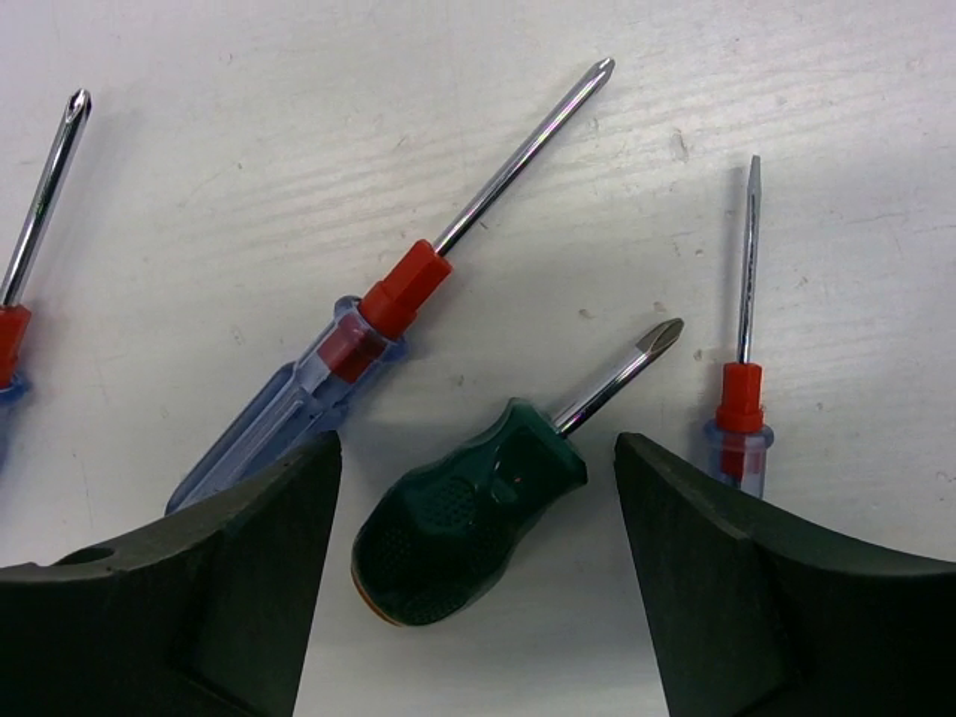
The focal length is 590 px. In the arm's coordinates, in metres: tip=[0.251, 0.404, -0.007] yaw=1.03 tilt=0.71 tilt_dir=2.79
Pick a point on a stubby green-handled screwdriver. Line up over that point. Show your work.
Stubby green-handled screwdriver: at (436, 544)
Spot straight below the gripper: (477, 454)
Gap right in the picture ≈ -0.006 m
Gap up in the picture ≈ -0.015 m
Picture right, in the arm's axes = (cos(yaw), sin(yaw)) = (cos(1.03), sin(1.03)) = (0.515, 0.857)
Picture up, in the arm's axes = (-sin(yaw), cos(yaw)) = (-0.857, 0.515)
Move = gap right · picture right + gap up · picture up = -0.006 · (0.515, 0.857) + (-0.015) · (-0.857, 0.515) = (0.010, -0.013) m
New position = tip + move = (0.251, 0.404) + (0.010, -0.013) = (0.261, 0.391) m
Length of the move = √(0.010² + (-0.013)²) = 0.016 m
Lined up to begin with (within 0.02 m)? 0.016 < 0.02, so yes
